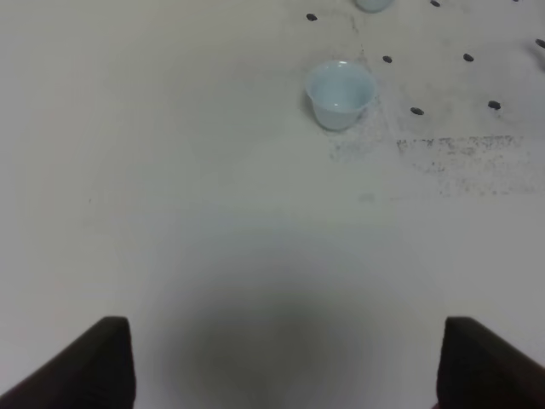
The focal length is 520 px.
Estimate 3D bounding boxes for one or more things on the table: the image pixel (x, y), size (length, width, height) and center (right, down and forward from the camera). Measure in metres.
- light blue cup: [339, 91]; [0.055, 0.050, 0.038]; [0.055, -0.087, 0.440] m

